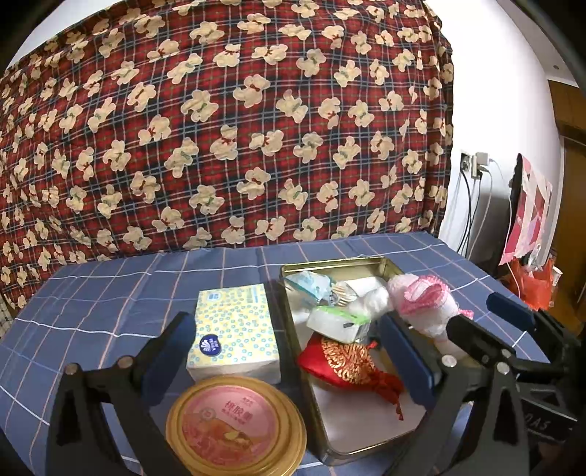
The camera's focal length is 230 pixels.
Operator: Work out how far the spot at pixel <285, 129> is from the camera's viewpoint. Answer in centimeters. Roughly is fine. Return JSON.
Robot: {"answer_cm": 44}
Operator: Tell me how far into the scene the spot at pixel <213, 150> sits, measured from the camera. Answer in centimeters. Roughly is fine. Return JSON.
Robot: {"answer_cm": 41}
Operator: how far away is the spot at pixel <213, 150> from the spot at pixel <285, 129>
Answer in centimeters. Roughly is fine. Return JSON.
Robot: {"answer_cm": 16}
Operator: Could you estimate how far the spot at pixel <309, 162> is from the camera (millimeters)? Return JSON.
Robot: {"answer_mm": 492}
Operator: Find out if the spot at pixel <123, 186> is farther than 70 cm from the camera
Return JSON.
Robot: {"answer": false}
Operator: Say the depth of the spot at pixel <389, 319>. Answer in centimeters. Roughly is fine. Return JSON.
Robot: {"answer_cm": 10}
